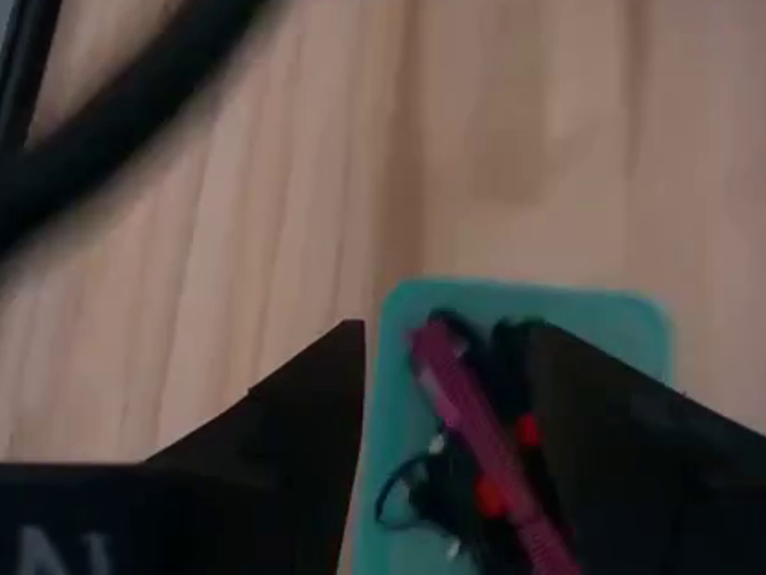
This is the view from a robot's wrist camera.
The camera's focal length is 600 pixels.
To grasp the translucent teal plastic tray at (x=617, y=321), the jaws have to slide right.
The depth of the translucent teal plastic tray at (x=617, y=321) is 12.3 inches.
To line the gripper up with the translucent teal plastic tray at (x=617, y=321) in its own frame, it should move 4.0 inches right and 3.3 inches down.
